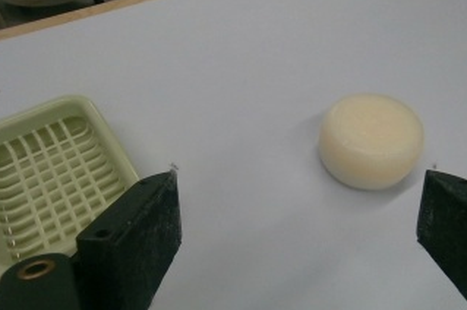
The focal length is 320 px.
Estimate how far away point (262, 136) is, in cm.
24.1
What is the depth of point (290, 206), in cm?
20.4
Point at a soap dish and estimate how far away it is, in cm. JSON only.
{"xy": [46, 170], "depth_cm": 20.1}
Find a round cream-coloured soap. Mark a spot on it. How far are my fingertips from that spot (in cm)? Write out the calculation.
Where the fingertips would meet: at (293, 192), depth ≈ 11.4 cm
Round cream-coloured soap: at (371, 141), depth ≈ 19.4 cm
Forward = object depth - fingertip depth = 19.4 - 11.4 = 8.0 cm
Right of the fingertips ≈ 5.4 cm
Down from the fingertips ≈ -2.6 cm
Straight-line distance = √(forward² + right² + down²) = √(8.0² + 5.4² + (-2.6)²) = 10.0 cm
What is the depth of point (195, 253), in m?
0.185
